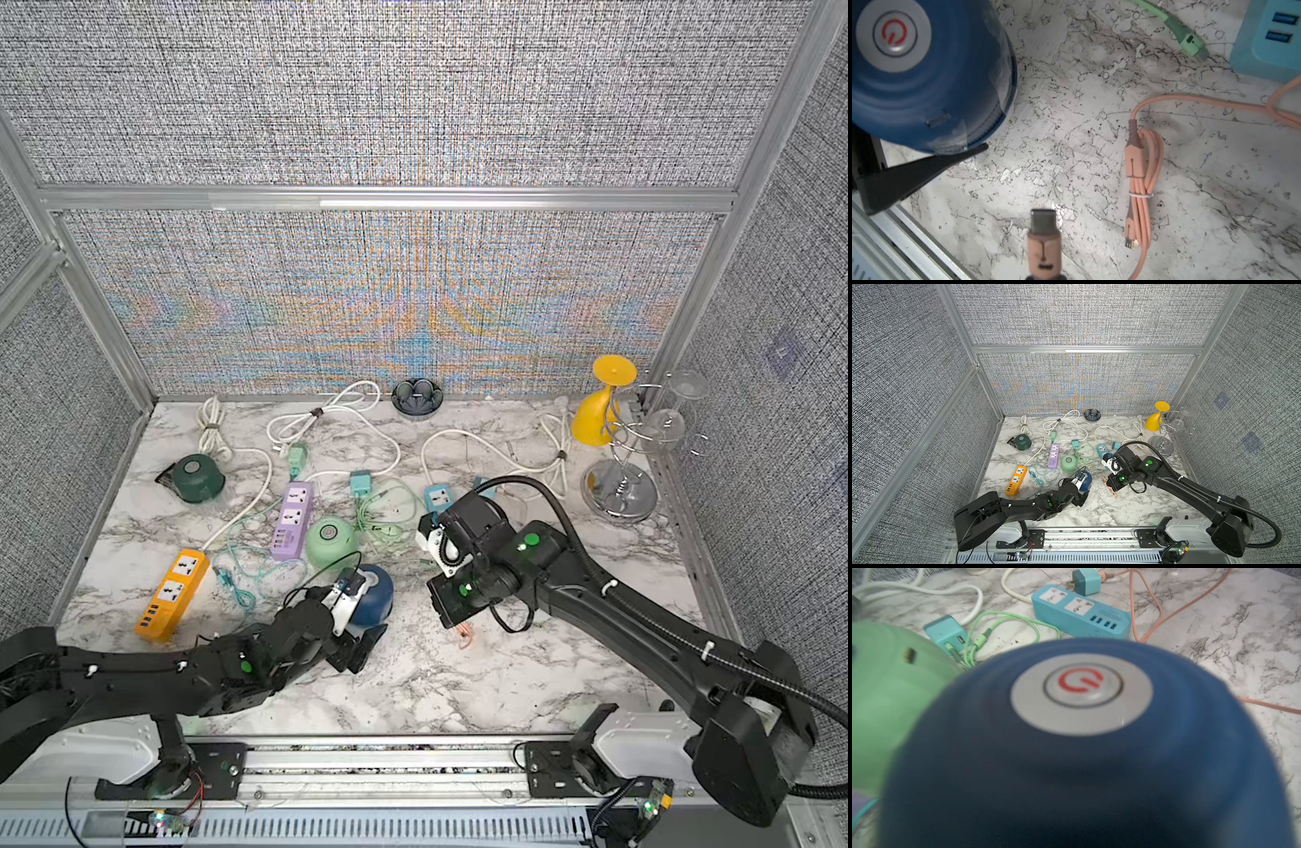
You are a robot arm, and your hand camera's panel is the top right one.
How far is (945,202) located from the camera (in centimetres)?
24.7

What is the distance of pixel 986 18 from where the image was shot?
0.360 ft

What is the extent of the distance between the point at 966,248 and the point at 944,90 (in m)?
0.20

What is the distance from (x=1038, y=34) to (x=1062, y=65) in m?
0.03

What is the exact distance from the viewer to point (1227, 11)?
198mm

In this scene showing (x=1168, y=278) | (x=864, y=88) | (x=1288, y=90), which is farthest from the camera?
(x=1168, y=278)

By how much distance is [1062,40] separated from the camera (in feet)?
0.72

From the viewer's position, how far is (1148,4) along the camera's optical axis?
7.87 inches

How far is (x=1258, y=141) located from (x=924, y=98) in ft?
0.72

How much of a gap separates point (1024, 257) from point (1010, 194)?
58 millimetres

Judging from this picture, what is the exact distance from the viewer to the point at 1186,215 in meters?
0.21

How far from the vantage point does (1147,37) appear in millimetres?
207

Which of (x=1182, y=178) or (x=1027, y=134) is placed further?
(x=1027, y=134)

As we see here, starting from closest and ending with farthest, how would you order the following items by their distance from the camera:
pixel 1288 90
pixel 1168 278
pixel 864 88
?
1. pixel 864 88
2. pixel 1288 90
3. pixel 1168 278

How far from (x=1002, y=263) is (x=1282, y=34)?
0.27 m

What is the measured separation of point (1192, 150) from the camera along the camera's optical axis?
20.6 centimetres

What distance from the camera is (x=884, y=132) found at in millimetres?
99

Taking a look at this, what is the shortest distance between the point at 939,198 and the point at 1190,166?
242 millimetres

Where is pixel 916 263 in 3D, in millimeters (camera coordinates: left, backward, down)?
(184, -259, 133)

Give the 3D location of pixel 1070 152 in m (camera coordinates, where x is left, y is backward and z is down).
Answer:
(0.006, -0.222, 0.011)

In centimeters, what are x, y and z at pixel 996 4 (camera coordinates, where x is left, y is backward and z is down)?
(7.5, -22.7, -11.6)

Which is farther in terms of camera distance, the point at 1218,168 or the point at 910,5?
the point at 1218,168
